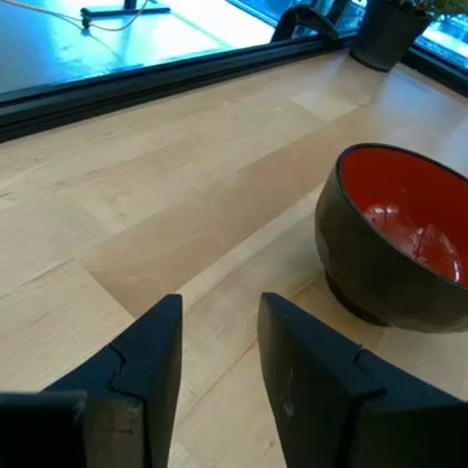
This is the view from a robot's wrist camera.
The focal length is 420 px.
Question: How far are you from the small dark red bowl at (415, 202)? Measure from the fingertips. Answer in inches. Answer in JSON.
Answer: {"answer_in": 8.2}

